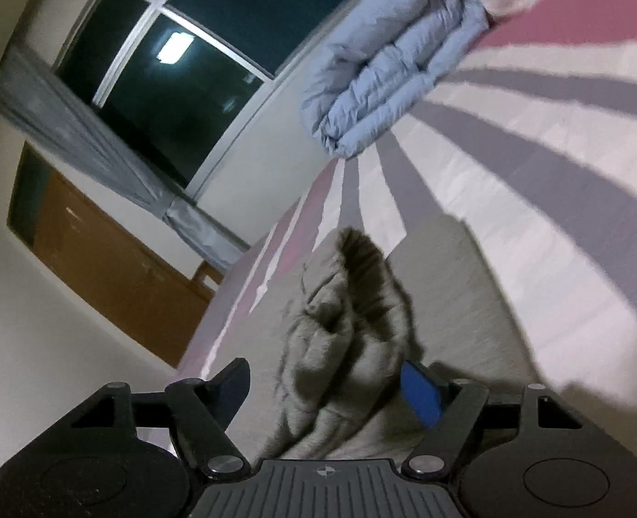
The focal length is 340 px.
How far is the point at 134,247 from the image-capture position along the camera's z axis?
191.1 centimetres

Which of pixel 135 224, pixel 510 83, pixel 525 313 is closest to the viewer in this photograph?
pixel 525 313

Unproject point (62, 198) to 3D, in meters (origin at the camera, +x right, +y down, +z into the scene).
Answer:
(-1.729, -0.438, 1.797)

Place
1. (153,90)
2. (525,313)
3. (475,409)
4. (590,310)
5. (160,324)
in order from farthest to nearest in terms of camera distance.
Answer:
(160,324)
(153,90)
(525,313)
(590,310)
(475,409)

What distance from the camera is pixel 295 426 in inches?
6.12

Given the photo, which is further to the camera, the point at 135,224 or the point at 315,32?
the point at 135,224

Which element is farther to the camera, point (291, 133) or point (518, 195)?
point (291, 133)

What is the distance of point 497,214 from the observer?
0.718ft

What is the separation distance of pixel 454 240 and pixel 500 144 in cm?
12.8

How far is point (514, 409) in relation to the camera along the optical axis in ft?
0.238

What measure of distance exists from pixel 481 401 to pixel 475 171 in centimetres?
25.8

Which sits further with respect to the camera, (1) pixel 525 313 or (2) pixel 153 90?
(2) pixel 153 90

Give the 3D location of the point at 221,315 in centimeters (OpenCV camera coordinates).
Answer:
(-28.2, 16.1, 94.8)

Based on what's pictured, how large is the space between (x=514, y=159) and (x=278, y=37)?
1.658 metres

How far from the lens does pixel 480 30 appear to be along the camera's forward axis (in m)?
0.594

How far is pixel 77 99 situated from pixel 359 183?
1.928 m

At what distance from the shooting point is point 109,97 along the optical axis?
1621 mm

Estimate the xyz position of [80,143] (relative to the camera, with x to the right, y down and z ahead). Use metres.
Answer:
(-1.373, -0.691, 1.531)

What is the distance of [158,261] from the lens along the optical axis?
6.418 feet

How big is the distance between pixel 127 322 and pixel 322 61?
224.0 centimetres

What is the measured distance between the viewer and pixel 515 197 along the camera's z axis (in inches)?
8.30

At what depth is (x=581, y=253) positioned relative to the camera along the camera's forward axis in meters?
0.137

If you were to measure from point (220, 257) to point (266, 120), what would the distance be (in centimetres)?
76.8
